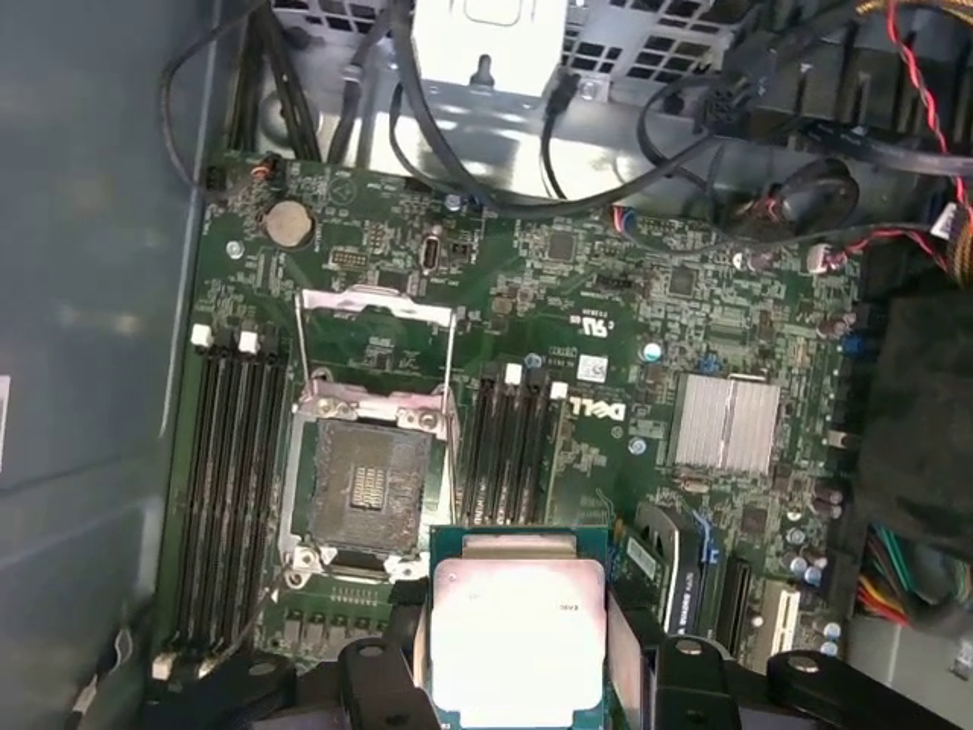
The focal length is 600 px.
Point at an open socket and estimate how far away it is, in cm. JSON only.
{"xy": [367, 479], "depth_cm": 27.7}
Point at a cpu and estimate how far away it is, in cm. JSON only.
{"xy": [517, 641], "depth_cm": 14.2}
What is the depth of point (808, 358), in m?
0.285
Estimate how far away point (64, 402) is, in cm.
19.9
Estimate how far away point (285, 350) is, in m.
0.275
